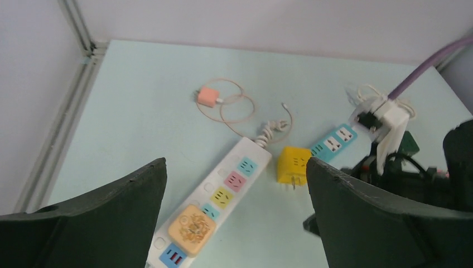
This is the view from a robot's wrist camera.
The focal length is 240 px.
teleop check: sideways distance from claw to the yellow cube plug? Reply in plain English.
Looks like 11.3 cm right.
In the approach direction, what's the distance between the fingertips and the yellow cube plug? Reply in plain English.
Still 17.9 cm.
How far apart are the fingertips and the strip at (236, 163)? Reply in plain English.
Around 34.7 cm, I'd say.
